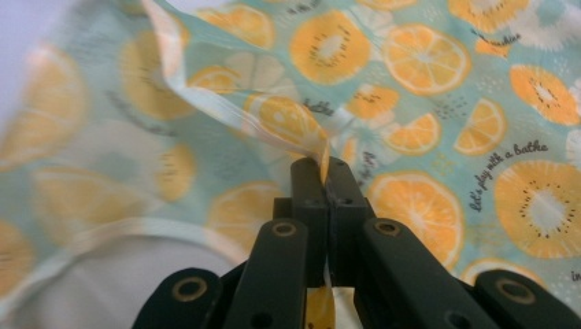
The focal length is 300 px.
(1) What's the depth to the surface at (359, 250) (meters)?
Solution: 0.07 m.
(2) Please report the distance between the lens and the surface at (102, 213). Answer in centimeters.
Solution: 15 cm.
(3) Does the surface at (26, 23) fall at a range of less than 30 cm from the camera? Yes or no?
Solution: Yes.
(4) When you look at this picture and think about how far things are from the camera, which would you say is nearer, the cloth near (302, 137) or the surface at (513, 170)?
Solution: The cloth near (302, 137).
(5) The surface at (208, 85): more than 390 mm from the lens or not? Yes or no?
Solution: No.
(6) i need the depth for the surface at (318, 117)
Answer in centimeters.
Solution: 16 cm.
